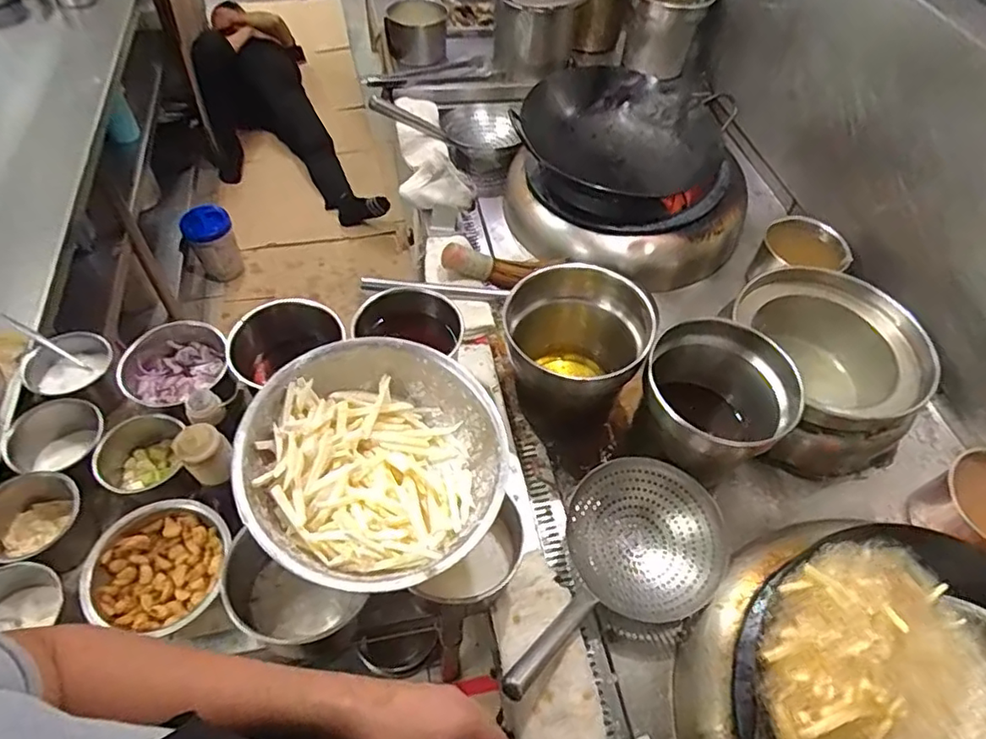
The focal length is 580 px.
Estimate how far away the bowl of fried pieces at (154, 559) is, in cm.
76.8
